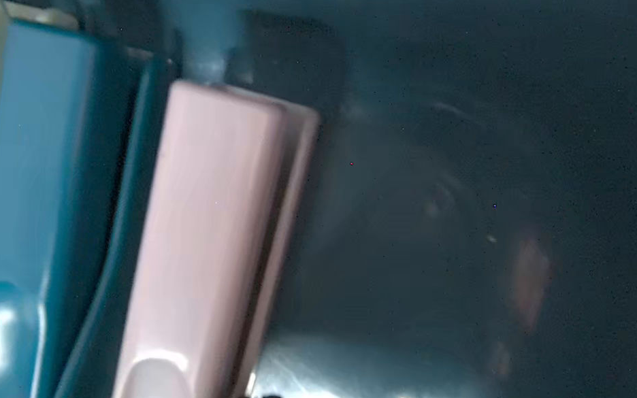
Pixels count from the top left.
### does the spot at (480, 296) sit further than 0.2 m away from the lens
nope

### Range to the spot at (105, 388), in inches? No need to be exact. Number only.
4

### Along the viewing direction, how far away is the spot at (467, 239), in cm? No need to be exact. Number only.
11

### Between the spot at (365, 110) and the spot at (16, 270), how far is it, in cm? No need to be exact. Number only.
8

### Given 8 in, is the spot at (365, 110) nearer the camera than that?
yep

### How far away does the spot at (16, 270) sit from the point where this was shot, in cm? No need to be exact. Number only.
9

